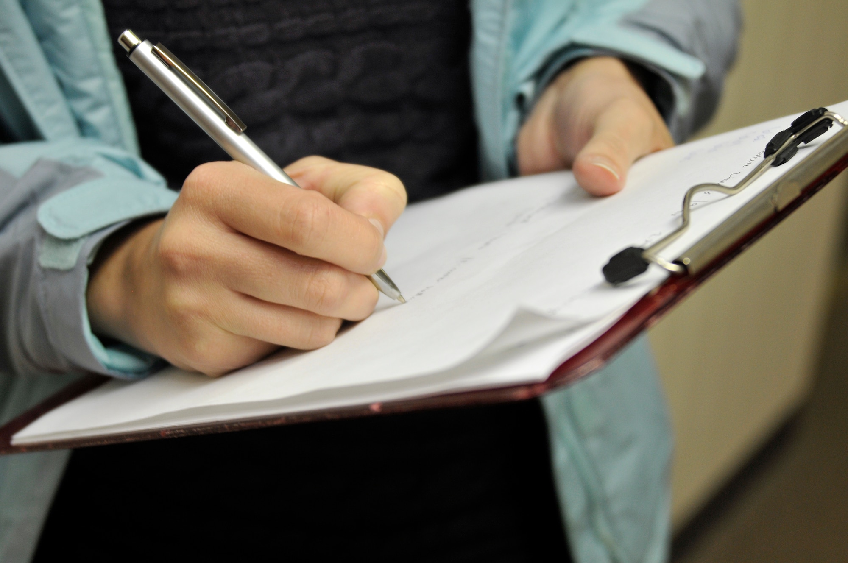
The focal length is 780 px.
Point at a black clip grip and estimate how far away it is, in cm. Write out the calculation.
Location: (800, 138)
Opposite edges: (766, 157), (827, 110)
Apparent span = √((827 − 766)² + (157 − 110)²) = 77 px
Physical span ≈ 2.6 cm
Distance from the camera = focal length × physical span ÷ apparent span = 780 × 2.6 ÷ 77 = 26.3 cm
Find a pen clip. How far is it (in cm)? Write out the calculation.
Location: (199, 86)
Opposite edges: (156, 45), (243, 129)
Apparent span = √((243 − 156)² + (129 − 45)²) = 121 px
Physical span ≈ 4.2 cm
Distance from the camera = focal length × physical span ÷ apparent span = 780 × 4.2 ÷ 121 = 27.1 cm
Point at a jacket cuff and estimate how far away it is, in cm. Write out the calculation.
Location: (80, 246)
Opposite edges: (77, 364), (106, 149)
Apparent span = √((106 − 77)² + (364 − 149)²) = 217 px
Physical span ≈ 7.9 cm
Distance from the camera = focal length × physical span ÷ apparent span = 780 × 7.9 ÷ 217 = 28.4 cm
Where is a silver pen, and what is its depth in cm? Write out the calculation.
Location: (214, 118)
Opposite edges: (123, 32), (405, 302)
Apparent span = √((405 − 123)² + (302 − 32)²) = 390 px
Physical span ≈ 13.3 cm
Distance from the camera = focal length × physical span ÷ apparent span = 780 × 13.3 ÷ 390 = 26.6 cm
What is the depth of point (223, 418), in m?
0.236
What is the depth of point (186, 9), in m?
0.333
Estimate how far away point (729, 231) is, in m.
0.221
